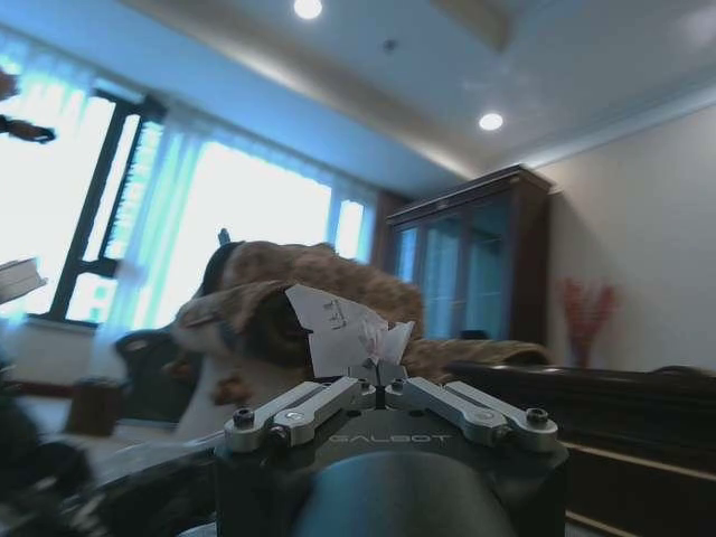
Operator: Camera-to-point at (45, 382) range?
Robot: 2.96 metres, roughly.
Operator: Tell me how far into the scene the point at (273, 93) sits, measured from the camera.
Robot: Around 3.12 metres.
Operator: Looking at this photo, is the point at (581, 177) or the point at (459, 175) farther from where the picture was taken?
Robot: The point at (459, 175) sits farther back.
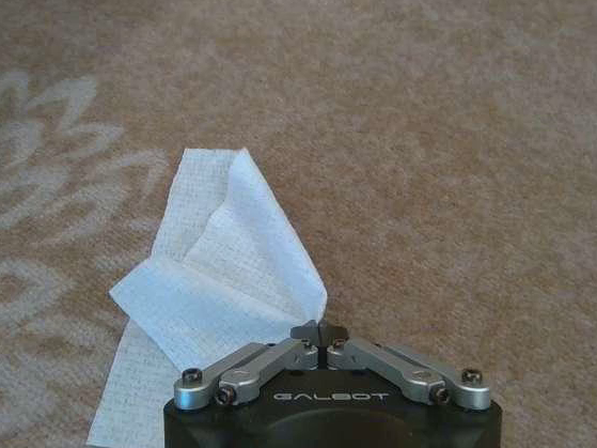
Operator: Camera-to-point at (285, 26) range?
Robot: 0.33 metres, roughly.
Operator: Tell me how far into the scene the point at (507, 350) sits, measured from the camera.
Robot: Around 0.21 metres.
Operator: Looking at this photo, is the point at (237, 82) or the point at (536, 333) farther from where the picture was taken?
Robot: The point at (237, 82) sits farther back.
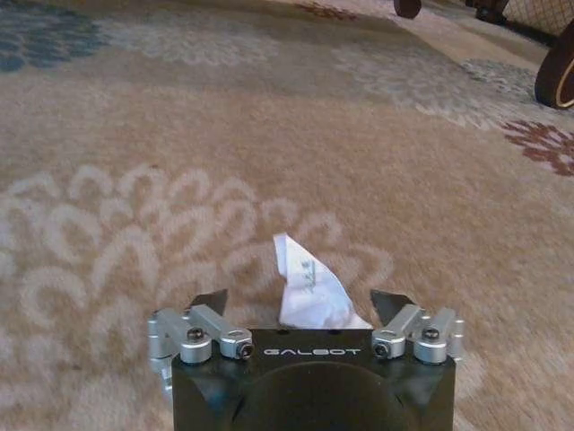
Operator: Camera-to-white paper scrap near (309, 293) range?
Robot: 0.22 metres, roughly.
Operator: Tell me how far into the scene the carpet near (269, 134) sits, measured from the camera.
Robot: Around 0.42 metres.
Operator: Looking at this photo, is the point at (224, 270) or the point at (445, 100) farther from where the picture was taken?
Robot: The point at (445, 100) sits farther back.
